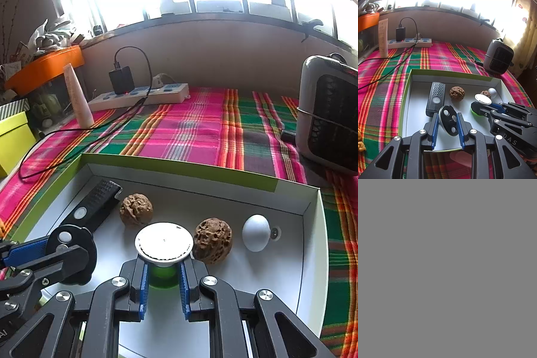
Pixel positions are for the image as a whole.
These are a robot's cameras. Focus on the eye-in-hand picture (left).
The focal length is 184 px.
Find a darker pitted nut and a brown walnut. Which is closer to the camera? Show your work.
Darker pitted nut: at (212, 240), depth ≈ 10.7 cm
Brown walnut: at (137, 209), depth ≈ 13.9 cm
Comparison: 10.7 < 13.9
Closer: darker pitted nut
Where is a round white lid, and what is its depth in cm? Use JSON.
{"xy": [164, 245], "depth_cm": 10.2}
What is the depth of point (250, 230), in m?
0.11
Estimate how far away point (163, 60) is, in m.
0.40
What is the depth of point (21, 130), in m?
0.34
